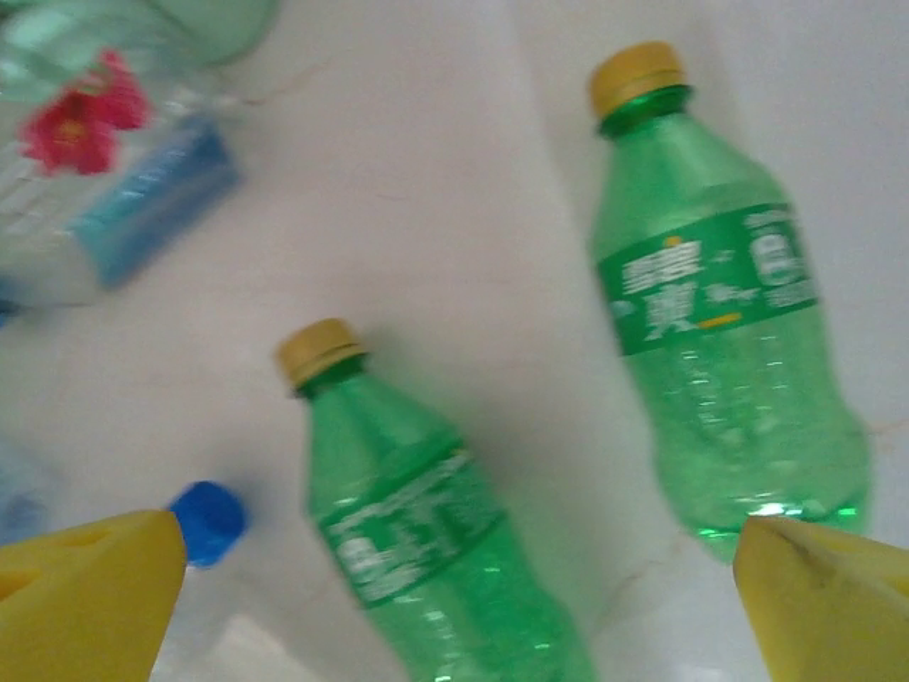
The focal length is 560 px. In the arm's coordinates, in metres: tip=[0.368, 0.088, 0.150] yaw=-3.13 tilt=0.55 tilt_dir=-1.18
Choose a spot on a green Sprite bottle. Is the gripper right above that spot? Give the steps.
Green Sprite bottle: at (421, 540)
Where the gripper would land: (531, 439)
Offset right in the image ≈ -0.029 m
Offset up in the image ≈ -0.025 m
Image right, in the arm's axes = (cos(yaw), sin(yaw)) = (cos(-3.13), sin(-3.13)) = (-1.000, -0.012)
Image up, in the arm's axes = (-sin(yaw), cos(yaw)) = (0.012, -1.000)
Move = offset right · image right + offset up · image up = -0.029 · (-1.000, -0.012) + (-0.025) · (0.012, -1.000) = (0.029, 0.025) m
Goal = tip + move = (0.368, 0.088) + (0.029, 0.025) = (0.397, 0.113) m
Distance to move = √(0.029² + 0.025²) = 0.038 m
Lined up (within 0.02 m)? 0.038 ≥ 0.02, so no
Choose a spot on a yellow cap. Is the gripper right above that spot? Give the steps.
Yellow cap: at (645, 67)
Where the gripper would land: (531, 439)
Offset right in the image ≈ 0.039 m
Offset up in the image ≈ 0.122 m
Image right, in the arm's axes = (cos(yaw), sin(yaw)) = (cos(-3.13), sin(-3.13)) = (-1.000, -0.012)
Image up, in the arm's axes = (-sin(yaw), cos(yaw)) = (0.012, -1.000)
Move = offset right · image right + offset up · image up = 0.039 · (-1.000, -0.012) + 0.122 · (0.012, -1.000) = (-0.038, -0.122) m
Goal = tip + move = (0.368, 0.088) + (-0.038, -0.122) = (0.330, -0.034) m
Distance to move = √((-0.038)² + (-0.122)²) = 0.128 m
Lined up (within 0.02 m)? 0.128 ≥ 0.02, so no
